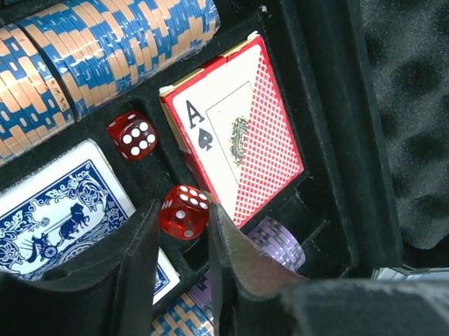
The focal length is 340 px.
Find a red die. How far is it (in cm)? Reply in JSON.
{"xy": [184, 209], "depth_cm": 14.4}
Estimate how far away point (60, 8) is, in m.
0.113
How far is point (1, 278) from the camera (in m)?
0.034
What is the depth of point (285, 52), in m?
0.177
